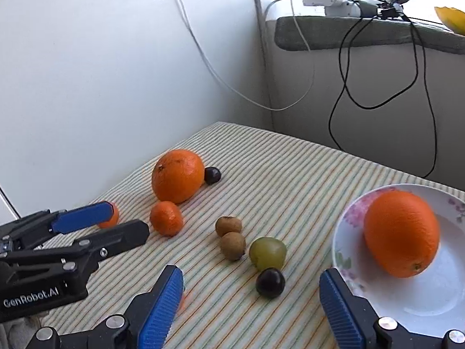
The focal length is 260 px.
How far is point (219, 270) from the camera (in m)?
0.235
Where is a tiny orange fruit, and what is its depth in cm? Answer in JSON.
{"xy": [166, 218], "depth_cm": 26.5}
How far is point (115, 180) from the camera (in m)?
0.400
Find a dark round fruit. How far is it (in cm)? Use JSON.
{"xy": [271, 282], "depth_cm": 20.1}
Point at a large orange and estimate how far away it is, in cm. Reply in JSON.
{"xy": [401, 227], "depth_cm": 16.4}
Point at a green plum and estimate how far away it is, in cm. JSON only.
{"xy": [266, 252], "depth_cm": 21.7}
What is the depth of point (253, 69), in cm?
55.0
